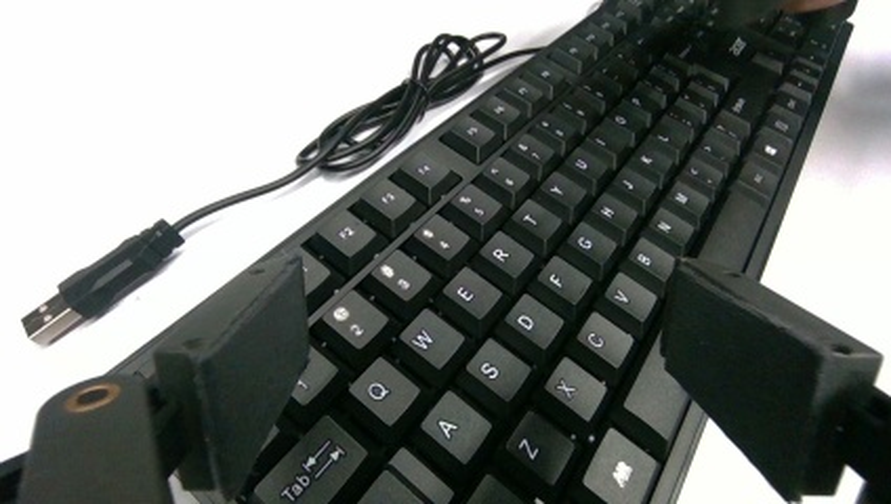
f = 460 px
Q1. Distance from the keys at (505, 368) to the keyboard at (526, 261), in cm? No need to be exact. Use a full sentence.
A1. The real-world distance between the keyboard at (526, 261) and the keys at (505, 368) is approximately 4 centimetres.

Q2. From this vantage point, how far off is the keyboard at (526, 261), in cm? No need to be exact. Use a full sentence.
A2. The keyboard at (526, 261) is at a depth of 14 centimetres.

